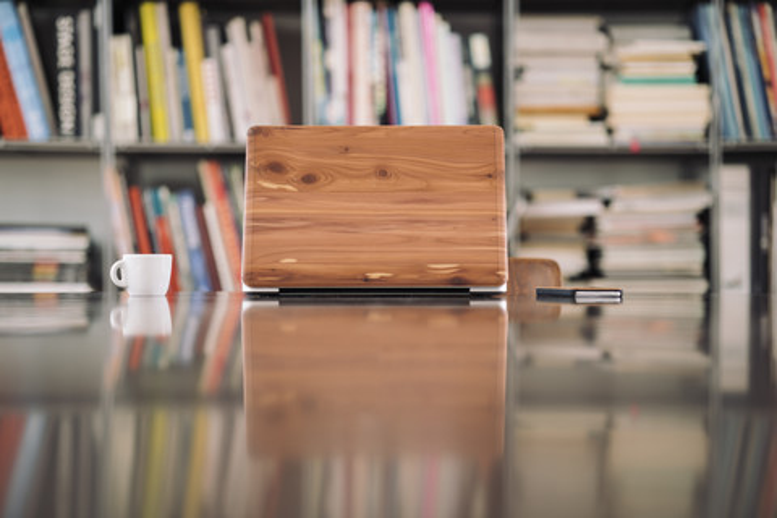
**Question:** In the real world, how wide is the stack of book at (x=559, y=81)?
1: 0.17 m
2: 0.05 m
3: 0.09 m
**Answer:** 1

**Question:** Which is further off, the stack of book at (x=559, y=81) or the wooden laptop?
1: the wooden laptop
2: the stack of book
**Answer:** 2

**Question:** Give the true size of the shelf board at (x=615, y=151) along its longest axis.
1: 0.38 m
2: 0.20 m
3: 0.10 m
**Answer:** 1

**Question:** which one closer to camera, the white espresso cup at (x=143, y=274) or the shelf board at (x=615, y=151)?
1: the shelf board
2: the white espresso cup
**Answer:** 2

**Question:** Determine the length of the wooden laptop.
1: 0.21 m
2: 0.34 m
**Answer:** 2

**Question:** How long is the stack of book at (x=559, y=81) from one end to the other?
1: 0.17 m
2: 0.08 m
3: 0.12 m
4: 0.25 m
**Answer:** 4

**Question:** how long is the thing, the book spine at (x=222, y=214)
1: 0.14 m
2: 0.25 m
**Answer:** 2

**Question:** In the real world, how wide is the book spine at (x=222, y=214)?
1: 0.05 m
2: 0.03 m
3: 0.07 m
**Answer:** 2

